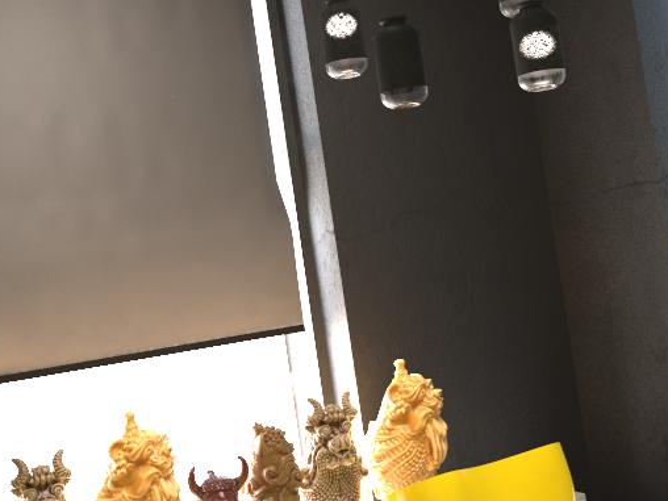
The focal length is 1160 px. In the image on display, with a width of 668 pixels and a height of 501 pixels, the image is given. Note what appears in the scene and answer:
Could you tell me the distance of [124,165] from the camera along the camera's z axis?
179 inches

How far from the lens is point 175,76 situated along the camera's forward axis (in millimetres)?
4684

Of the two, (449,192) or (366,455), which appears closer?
(366,455)

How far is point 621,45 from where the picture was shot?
476 centimetres

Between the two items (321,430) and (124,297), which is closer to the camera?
(321,430)

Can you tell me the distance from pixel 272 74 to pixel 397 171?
0.67 meters

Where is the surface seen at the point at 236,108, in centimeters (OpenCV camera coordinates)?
(-41, -59, 481)

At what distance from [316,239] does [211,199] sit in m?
0.48

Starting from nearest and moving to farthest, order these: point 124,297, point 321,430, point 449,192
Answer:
1. point 321,430
2. point 124,297
3. point 449,192

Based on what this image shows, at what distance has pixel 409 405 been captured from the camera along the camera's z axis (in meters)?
4.29

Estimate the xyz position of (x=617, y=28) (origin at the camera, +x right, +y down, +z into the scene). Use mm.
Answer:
(1143, -901, 4767)

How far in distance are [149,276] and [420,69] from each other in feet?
6.38

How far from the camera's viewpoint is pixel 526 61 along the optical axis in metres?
3.02

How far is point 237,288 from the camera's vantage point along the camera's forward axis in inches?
187

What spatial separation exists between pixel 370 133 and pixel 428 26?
1.87ft

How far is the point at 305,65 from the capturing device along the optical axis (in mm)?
4770

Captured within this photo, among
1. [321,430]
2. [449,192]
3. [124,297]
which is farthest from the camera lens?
[449,192]

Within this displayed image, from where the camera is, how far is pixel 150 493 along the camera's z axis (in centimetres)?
379

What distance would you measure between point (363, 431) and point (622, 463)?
1.17 meters

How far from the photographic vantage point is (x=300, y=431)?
5.12 metres

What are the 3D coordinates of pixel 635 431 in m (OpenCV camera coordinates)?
(1.26, 0.76, 4.99)

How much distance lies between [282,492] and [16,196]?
148cm

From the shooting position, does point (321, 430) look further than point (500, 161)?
No
